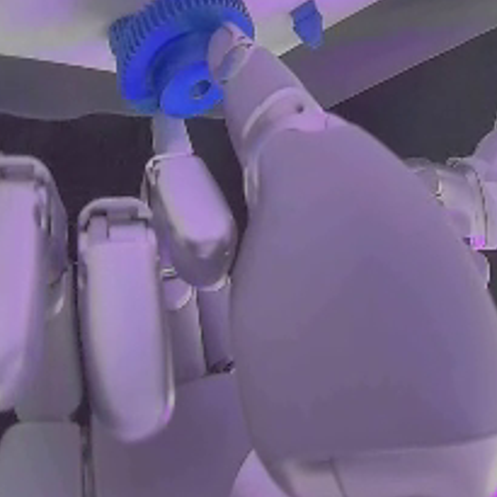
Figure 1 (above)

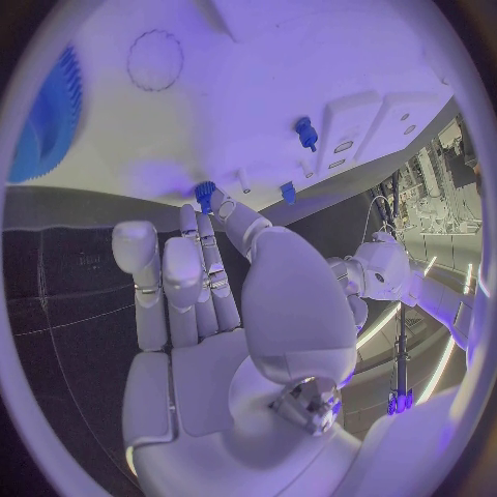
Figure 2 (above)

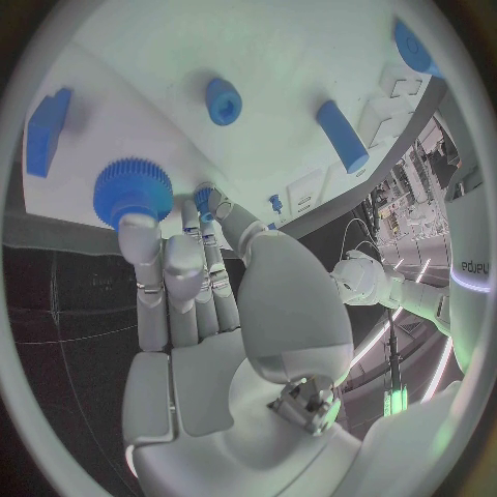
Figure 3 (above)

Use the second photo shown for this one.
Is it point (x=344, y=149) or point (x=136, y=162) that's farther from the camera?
point (x=344, y=149)
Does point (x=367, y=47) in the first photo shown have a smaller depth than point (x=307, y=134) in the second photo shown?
no
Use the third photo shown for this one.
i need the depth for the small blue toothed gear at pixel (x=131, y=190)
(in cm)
7.0
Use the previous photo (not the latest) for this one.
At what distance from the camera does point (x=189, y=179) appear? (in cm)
11.3
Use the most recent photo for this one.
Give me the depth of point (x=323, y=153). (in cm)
12.6
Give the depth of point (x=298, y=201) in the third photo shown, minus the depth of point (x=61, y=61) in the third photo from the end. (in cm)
6.0
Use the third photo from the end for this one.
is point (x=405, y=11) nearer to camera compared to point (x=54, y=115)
no
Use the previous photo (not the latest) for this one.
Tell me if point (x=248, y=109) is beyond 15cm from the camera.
no
